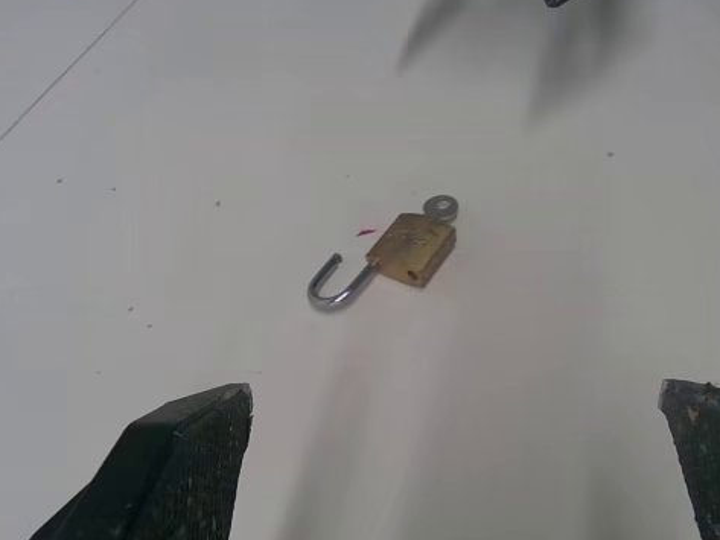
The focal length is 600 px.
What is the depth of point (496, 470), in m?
0.157
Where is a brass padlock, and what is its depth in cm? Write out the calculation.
Location: (410, 253)
Edge pixels: (315, 308), (452, 225)
Apparent size = sqrt((452 - 315)^2 + (308 - 225)^2) = 160 px
Real size ≈ 5.3 cm
Distance = focal length * real size / apparent size = 600 * 5.3 / 160 = 19.9 cm
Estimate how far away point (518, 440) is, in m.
0.160
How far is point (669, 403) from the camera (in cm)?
10.1
